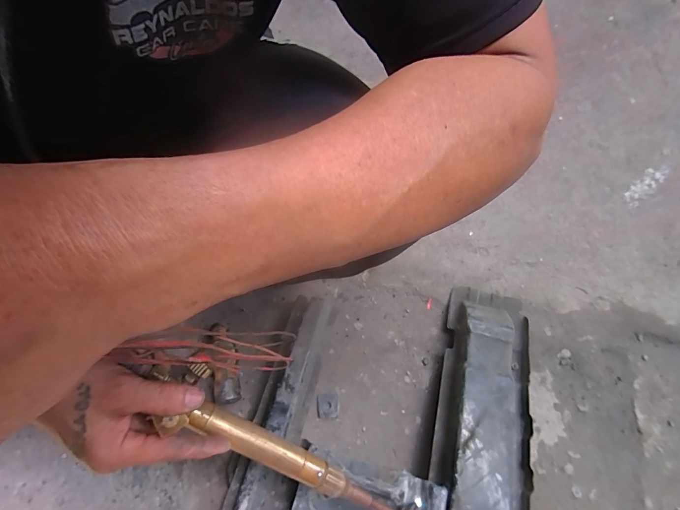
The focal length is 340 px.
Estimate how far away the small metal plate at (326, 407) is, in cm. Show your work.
Edge pixels: (327, 392), (327, 419)
Physical span ≈ 4.1 cm
Span in the image = 419 - 392 = 27 px
Depth = focal length × physical span / span in the image = 340 × 4.1 / 27 = 51.6 cm
